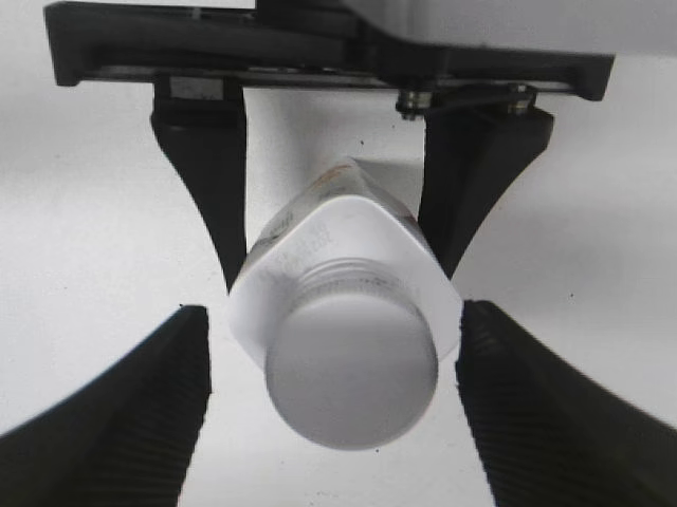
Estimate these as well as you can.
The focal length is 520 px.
### what is distance of pixel [285, 322] to the camera
(Unit: cm)
Maybe 12.0 centimetres.

### From the camera's point of view, is pixel [602, 353] or pixel [607, 42] farther away?
That would be pixel [602, 353].

### Is pixel [362, 487] in excess of 10 centimetres from the lens? Answer yes or no.
yes

